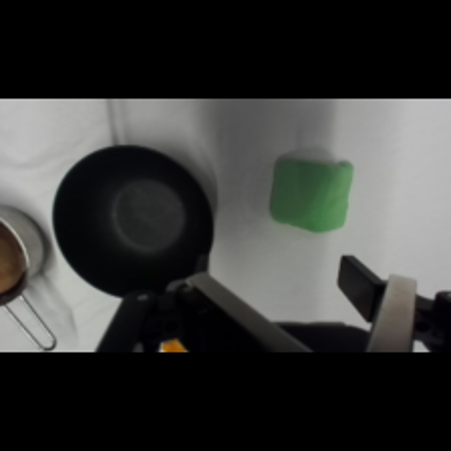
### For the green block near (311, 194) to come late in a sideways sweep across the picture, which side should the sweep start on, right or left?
left

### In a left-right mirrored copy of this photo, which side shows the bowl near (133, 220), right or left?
right

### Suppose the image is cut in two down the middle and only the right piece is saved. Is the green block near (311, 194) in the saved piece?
yes

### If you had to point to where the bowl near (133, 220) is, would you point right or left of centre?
left

